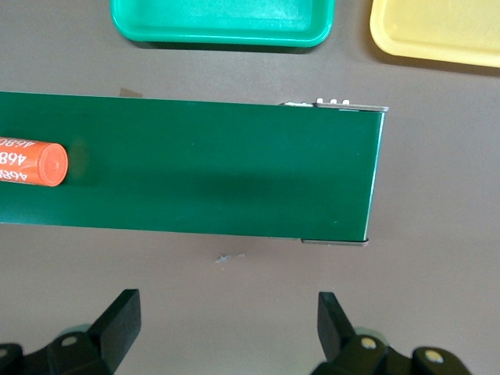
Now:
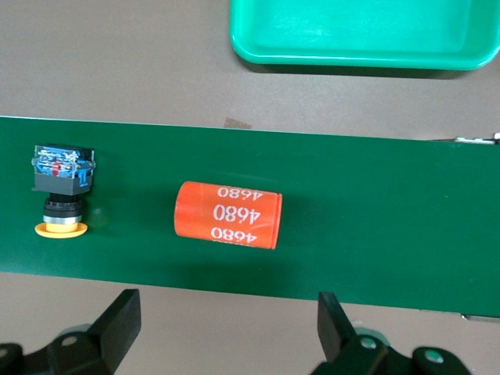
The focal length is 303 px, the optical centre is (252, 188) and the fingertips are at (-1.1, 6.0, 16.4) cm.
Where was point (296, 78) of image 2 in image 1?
[176, 53]
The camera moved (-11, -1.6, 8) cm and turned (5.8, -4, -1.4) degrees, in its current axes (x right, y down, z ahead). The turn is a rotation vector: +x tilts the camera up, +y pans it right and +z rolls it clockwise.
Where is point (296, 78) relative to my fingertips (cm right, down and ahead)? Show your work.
Match in image 1: (176, 53)
Lens distortion: small
Without the rotation = (176, 53) rotated by (-5.8, 4, 1.4) degrees = (203, 88)
Disparity in x = 203 - 296 = -93 px
Pixels from centre = 203 - 252 = -49 px
Depth = (focal length * move right - pixels from centre * move ahead) / disparity = (303 * (-11) - (-49) * 8) / (-93) = (-3333 - (-392)) / (-93) = -2941 / (-93) = 31.6 cm
Right of the camera = (x - centre x) * depth / focal length = (296 - 252) * 31.6 / 303 = 4.6 cm
Down from the camera = (y - centre y) * depth / focal length = (78 - 188) * 31.6 / 303 = -11.5 cm
From the fingertips = (right, down, depth) - fingertips = (4.6, -11.5, 31.6) - (-1.1, 6.0, 16.4) = (5.7, -17.5, 15.2) cm
Between the fingers? no
